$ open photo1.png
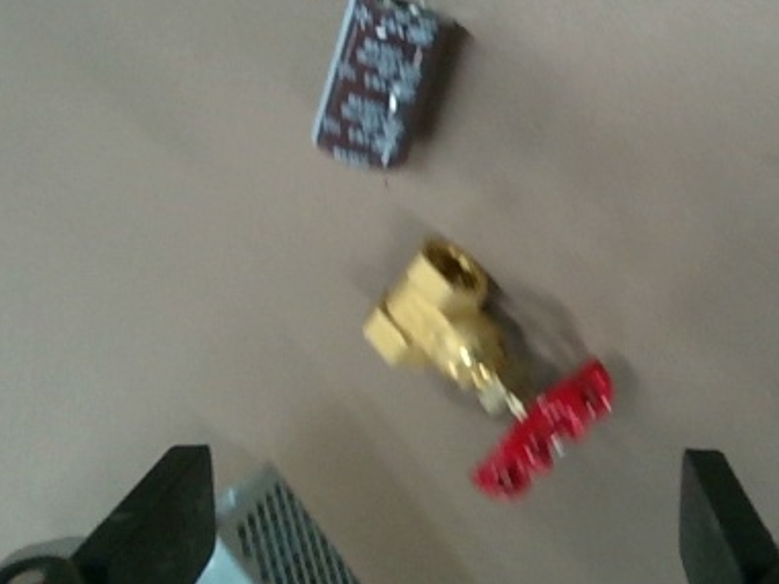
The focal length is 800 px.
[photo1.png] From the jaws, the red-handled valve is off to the right as seen in the photo.
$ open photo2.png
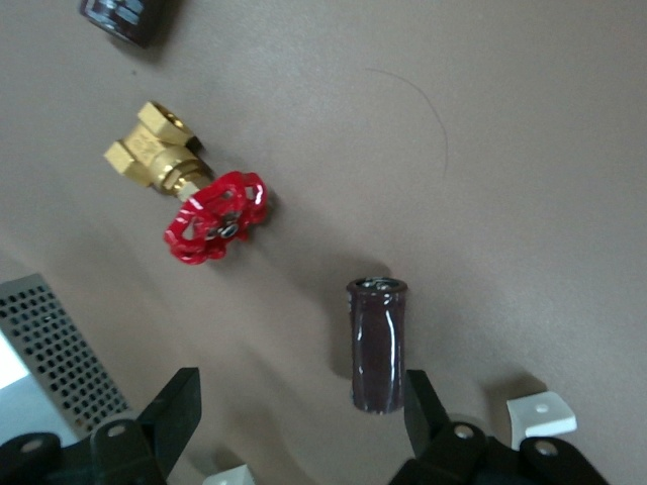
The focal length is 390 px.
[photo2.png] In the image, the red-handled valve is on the left.
